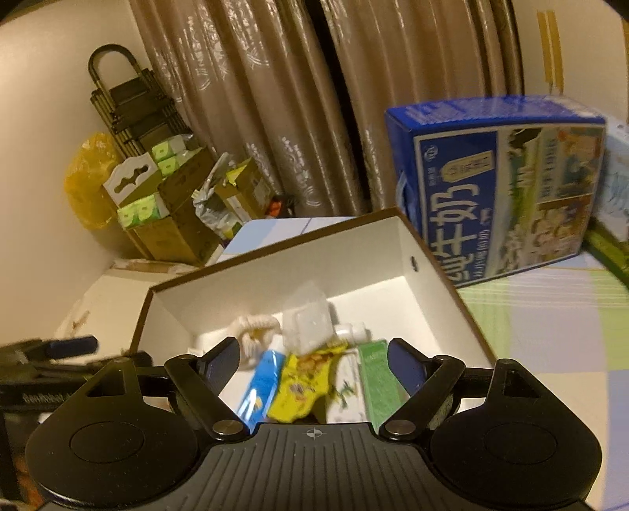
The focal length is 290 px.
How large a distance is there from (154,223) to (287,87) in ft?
2.928

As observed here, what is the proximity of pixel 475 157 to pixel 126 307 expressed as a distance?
4.163 ft

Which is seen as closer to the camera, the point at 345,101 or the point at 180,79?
the point at 345,101

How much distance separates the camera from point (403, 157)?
0.272 meters

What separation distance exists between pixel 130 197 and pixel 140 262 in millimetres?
355

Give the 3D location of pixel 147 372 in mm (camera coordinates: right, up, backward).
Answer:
(-55, -33, -82)

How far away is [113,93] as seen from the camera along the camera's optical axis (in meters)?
1.155

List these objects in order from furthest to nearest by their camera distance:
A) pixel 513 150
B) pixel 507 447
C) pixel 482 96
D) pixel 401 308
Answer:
pixel 482 96 → pixel 401 308 → pixel 513 150 → pixel 507 447

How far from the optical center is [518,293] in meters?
0.323

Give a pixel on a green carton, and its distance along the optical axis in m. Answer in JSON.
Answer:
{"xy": [379, 383], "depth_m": 0.249}

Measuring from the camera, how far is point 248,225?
2.059ft

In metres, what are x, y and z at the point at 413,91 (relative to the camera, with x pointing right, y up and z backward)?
(0.418, 0.756, -1.018)

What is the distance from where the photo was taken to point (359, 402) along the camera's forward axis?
10.63 inches

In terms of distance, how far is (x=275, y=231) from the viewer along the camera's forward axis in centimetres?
58.0

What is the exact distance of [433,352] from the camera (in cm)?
31.0

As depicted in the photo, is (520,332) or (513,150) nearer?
(513,150)

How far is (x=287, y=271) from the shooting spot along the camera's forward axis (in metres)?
0.367

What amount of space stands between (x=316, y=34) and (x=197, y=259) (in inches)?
44.00
